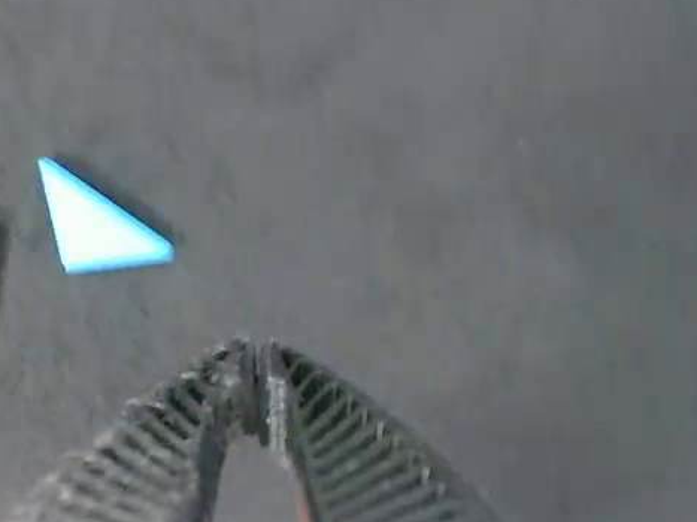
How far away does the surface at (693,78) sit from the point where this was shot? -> Estimated at 8.5 inches.
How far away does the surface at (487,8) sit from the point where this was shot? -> Estimated at 8.1 inches.
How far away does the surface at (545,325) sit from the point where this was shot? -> Estimated at 9.2 inches.
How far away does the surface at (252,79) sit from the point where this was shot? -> Estimated at 8.2 inches.
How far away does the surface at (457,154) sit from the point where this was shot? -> Estimated at 8.6 inches.
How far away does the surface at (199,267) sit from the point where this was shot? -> Estimated at 8.7 inches.
